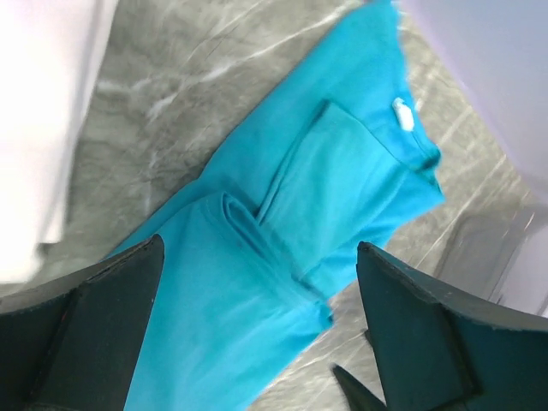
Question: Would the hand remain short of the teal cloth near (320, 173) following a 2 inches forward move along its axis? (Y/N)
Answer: Y

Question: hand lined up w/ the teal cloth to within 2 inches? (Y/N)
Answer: N

